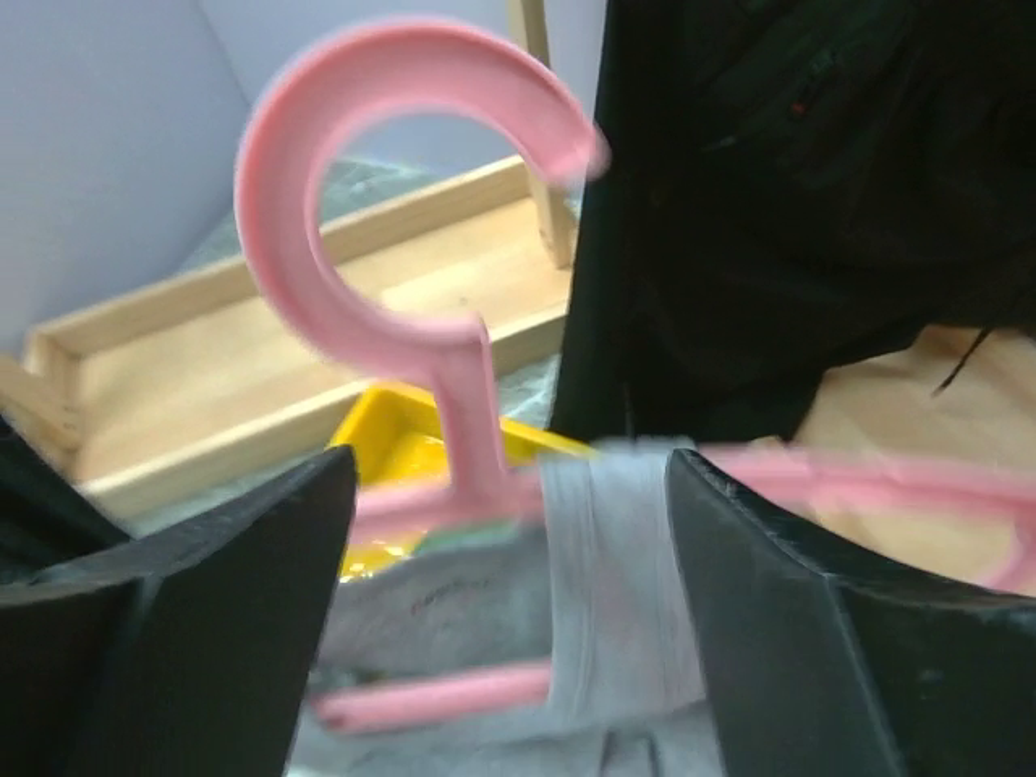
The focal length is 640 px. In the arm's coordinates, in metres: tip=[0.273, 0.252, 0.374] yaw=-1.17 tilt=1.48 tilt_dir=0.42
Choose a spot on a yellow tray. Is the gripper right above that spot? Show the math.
Yellow tray: pixel (394, 433)
Where the gripper would land: (537, 538)
Error right in the image ~ -0.176 m
Error up in the image ~ 0.219 m
Image right, in the arm's axes = (cos(yaw), sin(yaw)) = (cos(-1.17), sin(-1.17)) = (0.390, -0.921)
Image up, in the arm's axes = (-sin(yaw), cos(yaw)) = (0.921, 0.390)
Move = error right * image right + error up * image up = -0.176 * (0.390, -0.921) + 0.219 * (0.921, 0.390) = (0.133, 0.248) m
Goal = tip + move = (0.273, 0.252) + (0.133, 0.248) = (0.406, 0.500) m
Length of the move = sqrt(0.133**2 + 0.248**2) = 0.281 m
Lined up (within 0.02 m)? 0.281 >= 0.02, so no
